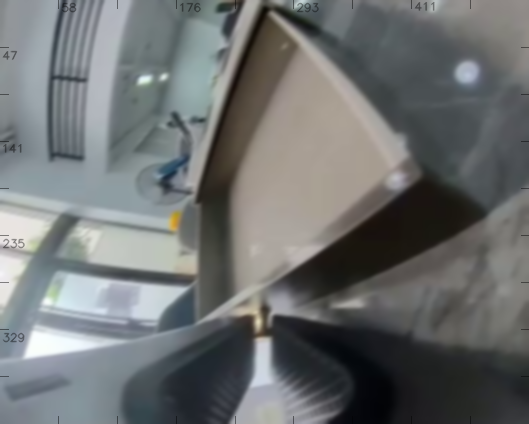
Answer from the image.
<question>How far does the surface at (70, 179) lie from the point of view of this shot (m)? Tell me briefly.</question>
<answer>3.04 meters.</answer>
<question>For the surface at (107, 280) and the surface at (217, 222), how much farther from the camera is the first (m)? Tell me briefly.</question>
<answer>It's 2.03 meters farther away.</answer>
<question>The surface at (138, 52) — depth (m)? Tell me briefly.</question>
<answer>3.52 meters, roughly.</answer>
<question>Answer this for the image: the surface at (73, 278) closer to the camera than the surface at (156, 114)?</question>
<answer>yep</answer>
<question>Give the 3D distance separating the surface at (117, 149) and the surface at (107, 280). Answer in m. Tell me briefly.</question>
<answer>About 3.42 meters.</answer>
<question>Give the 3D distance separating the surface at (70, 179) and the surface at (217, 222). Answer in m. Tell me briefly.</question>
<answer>About 4.42 meters, straight-line.</answer>
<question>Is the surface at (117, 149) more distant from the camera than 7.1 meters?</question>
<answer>nope</answer>
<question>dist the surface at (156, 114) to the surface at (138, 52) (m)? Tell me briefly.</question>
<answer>About 3.15 meters, straight-line.</answer>
